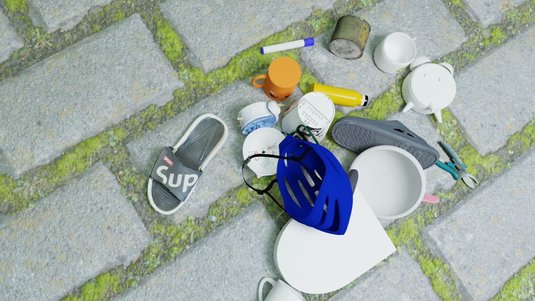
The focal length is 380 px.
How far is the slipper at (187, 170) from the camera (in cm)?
89.4
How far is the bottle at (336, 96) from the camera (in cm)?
97.7
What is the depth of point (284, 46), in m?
0.990
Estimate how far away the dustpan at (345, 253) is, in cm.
90.0
